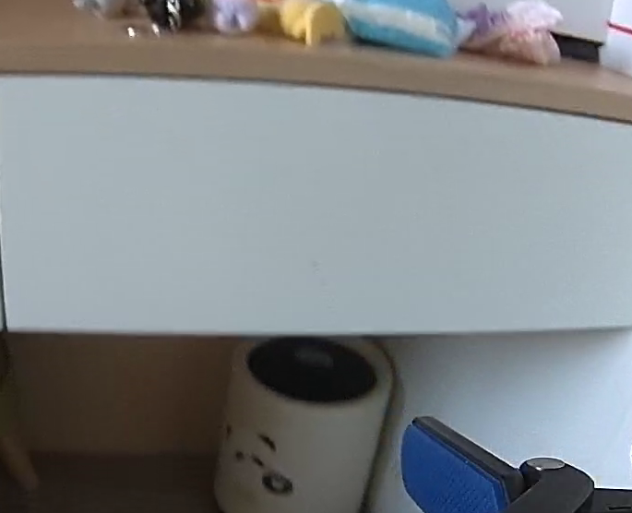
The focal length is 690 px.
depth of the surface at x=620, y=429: 58cm
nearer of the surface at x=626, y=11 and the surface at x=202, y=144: the surface at x=202, y=144
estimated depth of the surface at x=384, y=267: 44cm
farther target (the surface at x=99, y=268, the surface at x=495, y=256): the surface at x=495, y=256
